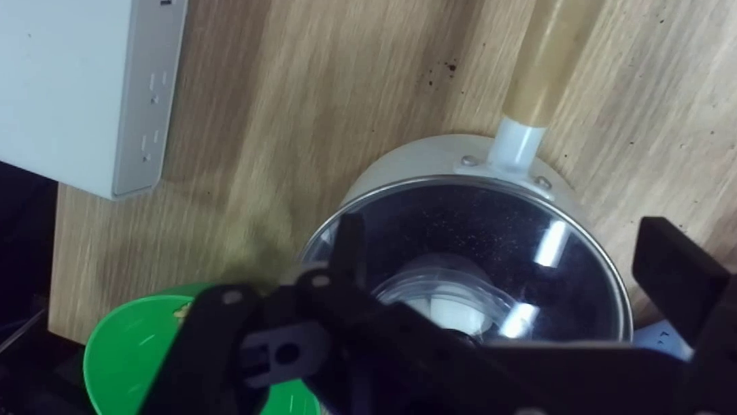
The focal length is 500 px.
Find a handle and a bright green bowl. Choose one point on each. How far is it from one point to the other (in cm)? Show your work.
Handle: at (544, 73), depth ≈ 20.1 cm
Bright green bowl: at (134, 334), depth ≈ 32.6 cm
Gap across the image ≈ 27.6 cm
Depth gap = 32.6 - 20.1 = 12.5 cm
Straight-line distance = √(gap across the image² + depth gap²) = √(27.6² + 12.5²) = 30.3 cm
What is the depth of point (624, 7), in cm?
26.1
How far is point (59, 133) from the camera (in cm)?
26.2
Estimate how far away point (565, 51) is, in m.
0.197
